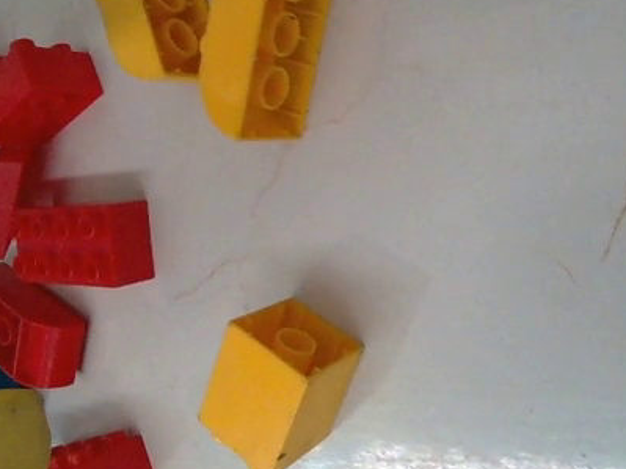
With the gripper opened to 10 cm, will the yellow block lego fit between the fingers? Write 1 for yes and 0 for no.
1
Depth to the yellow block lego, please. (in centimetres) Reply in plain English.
The yellow block lego lies at roughly 17.4 cm from the camera.
